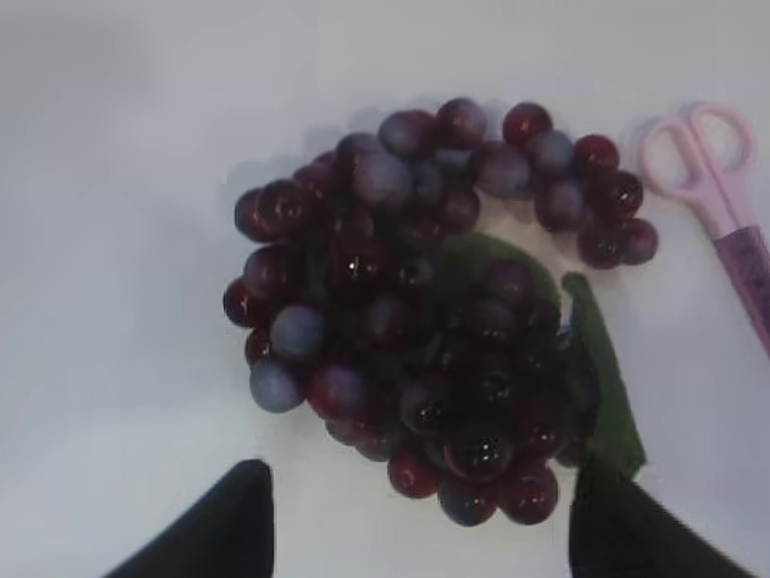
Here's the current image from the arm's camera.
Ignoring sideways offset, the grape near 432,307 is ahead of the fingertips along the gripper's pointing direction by 108 millimetres.
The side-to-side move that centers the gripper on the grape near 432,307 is 4 millimetres right.
